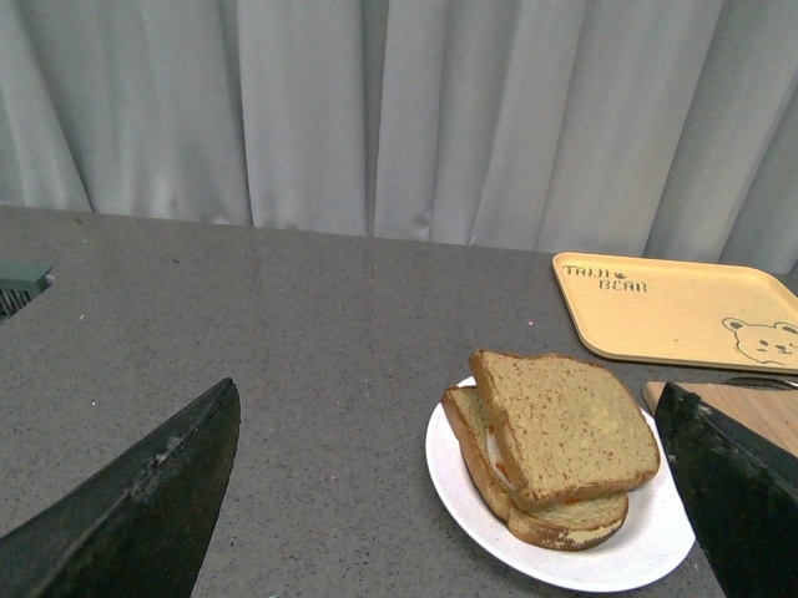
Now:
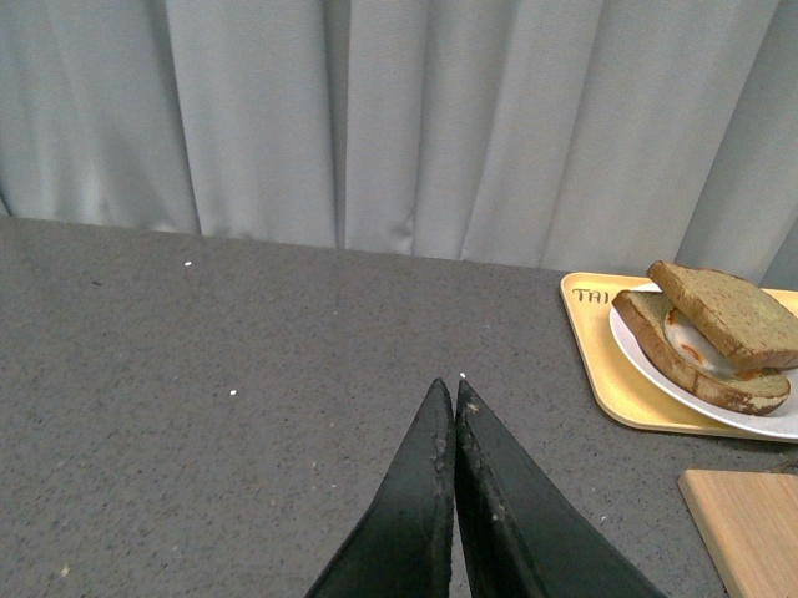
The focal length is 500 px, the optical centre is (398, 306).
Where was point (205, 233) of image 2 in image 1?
[256, 225]
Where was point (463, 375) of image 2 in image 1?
[476, 325]
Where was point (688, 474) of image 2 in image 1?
[649, 385]
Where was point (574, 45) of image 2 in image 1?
[557, 69]
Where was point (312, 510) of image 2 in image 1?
[369, 407]
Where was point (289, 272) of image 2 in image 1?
[330, 253]
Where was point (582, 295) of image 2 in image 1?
[571, 270]
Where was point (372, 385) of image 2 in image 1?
[405, 331]
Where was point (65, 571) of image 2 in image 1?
hidden
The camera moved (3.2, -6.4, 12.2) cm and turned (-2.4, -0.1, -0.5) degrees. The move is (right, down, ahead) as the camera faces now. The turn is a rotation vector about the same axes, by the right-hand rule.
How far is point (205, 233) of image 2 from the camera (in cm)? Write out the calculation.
In image 1: (256, 225)
Lens distortion: small
Corrected for the turn = (256, 225) rotated by (2.4, 0.1, 0.5) degrees = (257, 202)
Parallax in x = 257 - 205 = 52 px
Pixels from centre = 257 - 398 = -141 px
Depth = (focal length * move right - pixels from centre * move ahead) / parallax = (500 * 3.2 - (-141) * 12.2) / 52 = (1600 - (-1720.2)) / 52 = 3320.2 / 52 = 63.8 cm
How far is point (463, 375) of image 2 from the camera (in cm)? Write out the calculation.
In image 1: (476, 325)
Lens distortion: small
Corrected for the turn = (476, 325) rotated by (2.4, 0.1, 0.5) degrees = (477, 305)
Parallax in y = 305 - 375 = -70 px
Pixels from centre = 305 - 306 = -1 px
Depth = (focal length * move down - pixels from centre * move ahead) / parallax = (500 * (-6.4) - (-1) * 12.2) / (-70) = (-3200 - (-12.2)) / (-70) = -3187.8 / (-70) = 45.5 cm
